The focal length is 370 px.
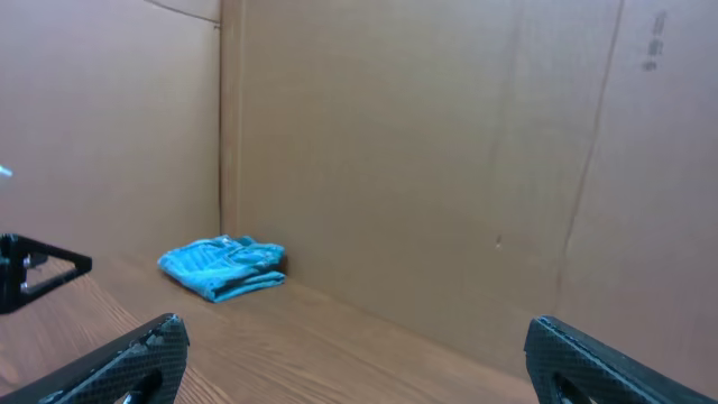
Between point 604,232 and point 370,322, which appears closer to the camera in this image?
point 604,232

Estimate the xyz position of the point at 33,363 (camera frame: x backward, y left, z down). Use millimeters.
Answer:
(-472, 422, 213)

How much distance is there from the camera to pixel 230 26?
3.433 ft

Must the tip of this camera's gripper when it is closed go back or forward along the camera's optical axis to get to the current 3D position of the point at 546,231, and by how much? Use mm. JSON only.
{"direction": "forward", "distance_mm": 485}

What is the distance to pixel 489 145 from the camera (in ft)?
2.056

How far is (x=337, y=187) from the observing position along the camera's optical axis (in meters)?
0.831

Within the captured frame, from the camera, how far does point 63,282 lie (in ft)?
1.148

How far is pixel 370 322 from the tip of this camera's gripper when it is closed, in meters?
0.689

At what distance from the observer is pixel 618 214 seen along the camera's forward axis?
0.525m

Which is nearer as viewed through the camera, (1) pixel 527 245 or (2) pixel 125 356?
(2) pixel 125 356

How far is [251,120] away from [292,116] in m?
0.166

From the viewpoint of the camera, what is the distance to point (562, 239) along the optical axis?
0.567 meters

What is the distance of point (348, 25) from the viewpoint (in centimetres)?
79.1

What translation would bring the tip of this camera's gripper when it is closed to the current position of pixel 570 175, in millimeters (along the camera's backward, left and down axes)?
(-465, -332, -73)

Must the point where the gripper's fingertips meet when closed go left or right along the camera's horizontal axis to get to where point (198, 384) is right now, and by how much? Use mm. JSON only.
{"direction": "left", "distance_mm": 209}

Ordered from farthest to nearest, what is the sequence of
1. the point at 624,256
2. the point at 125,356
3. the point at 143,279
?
the point at 143,279
the point at 624,256
the point at 125,356

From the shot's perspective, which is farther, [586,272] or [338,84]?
[338,84]

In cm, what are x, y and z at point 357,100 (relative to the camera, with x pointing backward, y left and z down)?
(-78.5, -0.3, -21.6)

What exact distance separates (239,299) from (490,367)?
507 mm

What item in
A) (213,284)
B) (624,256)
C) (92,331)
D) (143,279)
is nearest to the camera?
(624,256)

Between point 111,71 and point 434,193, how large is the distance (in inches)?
31.88

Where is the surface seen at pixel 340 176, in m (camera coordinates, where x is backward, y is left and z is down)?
(-0.823, 0.034, -0.054)

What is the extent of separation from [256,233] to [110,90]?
1.641ft

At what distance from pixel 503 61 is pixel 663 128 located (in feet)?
0.813

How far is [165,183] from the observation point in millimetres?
1011

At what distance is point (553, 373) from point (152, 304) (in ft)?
2.474

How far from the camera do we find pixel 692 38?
1.538 ft
